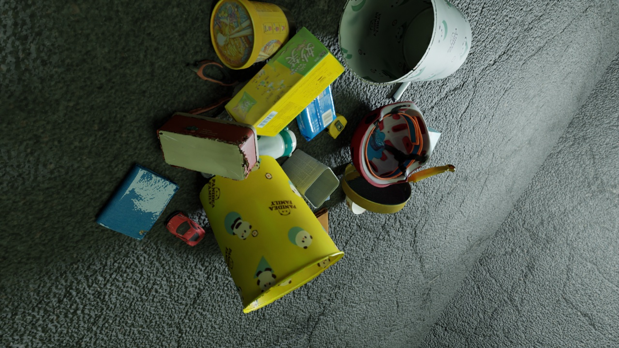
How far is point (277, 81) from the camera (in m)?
0.82
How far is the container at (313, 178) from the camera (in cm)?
108.4
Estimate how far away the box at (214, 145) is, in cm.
79.4
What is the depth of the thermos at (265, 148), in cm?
94.7
